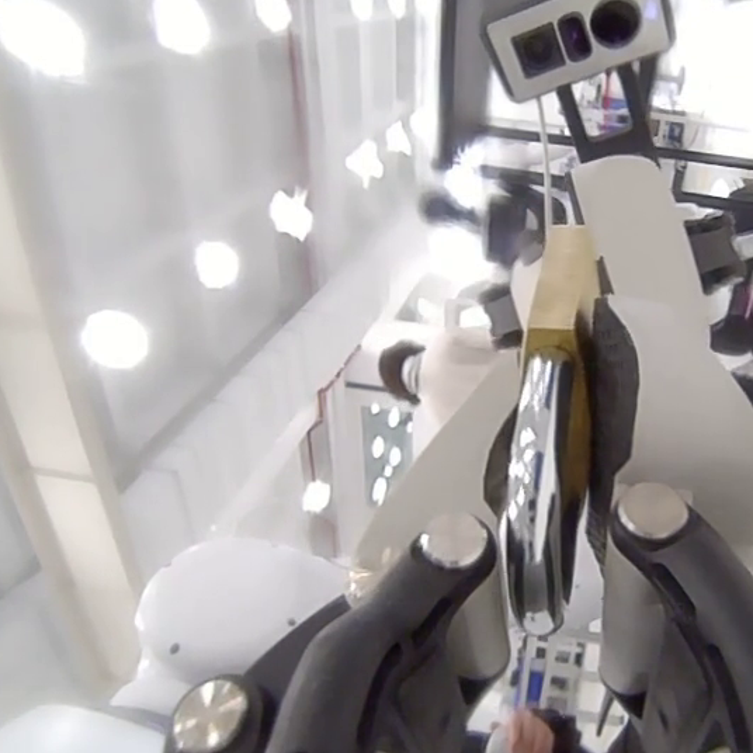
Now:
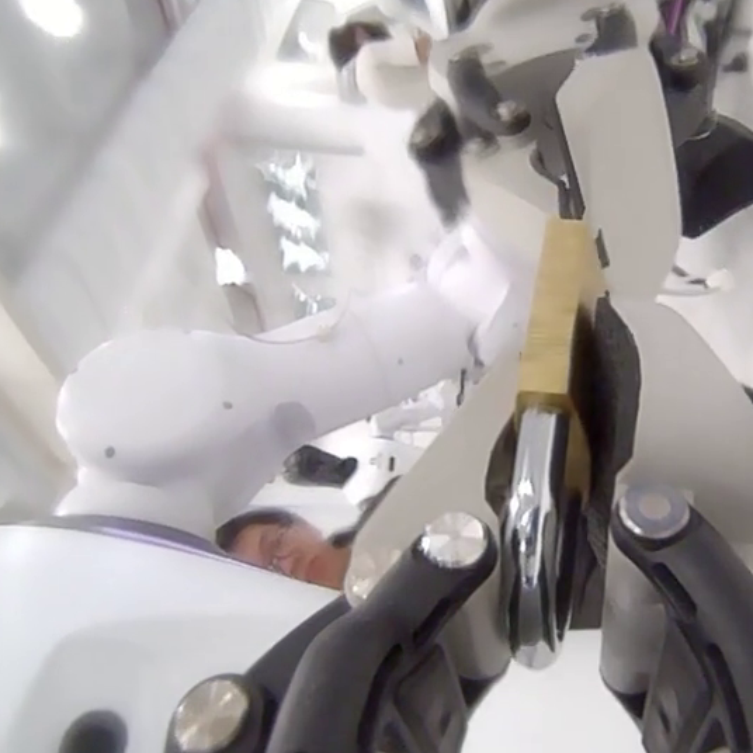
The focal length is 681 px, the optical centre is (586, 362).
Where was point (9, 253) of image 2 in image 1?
[125, 464]
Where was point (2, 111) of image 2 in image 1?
[154, 340]
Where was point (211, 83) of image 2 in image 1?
[336, 336]
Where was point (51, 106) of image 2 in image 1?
[196, 341]
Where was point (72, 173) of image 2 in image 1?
[199, 399]
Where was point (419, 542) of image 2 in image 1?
on the gripper
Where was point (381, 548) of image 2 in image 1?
on the gripper
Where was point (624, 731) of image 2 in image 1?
out of view
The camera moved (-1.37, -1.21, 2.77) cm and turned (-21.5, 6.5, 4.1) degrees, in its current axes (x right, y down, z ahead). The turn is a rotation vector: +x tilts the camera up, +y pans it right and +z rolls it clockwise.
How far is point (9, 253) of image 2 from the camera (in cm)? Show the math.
Same point in image 1: (125, 464)
Lens distortion: too large to triangulate
Depth by eye ≈ 325.7 cm
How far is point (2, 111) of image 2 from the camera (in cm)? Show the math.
Same point in image 1: (154, 340)
Lens distortion: too large to triangulate
Depth by eye ≈ 306.7 cm
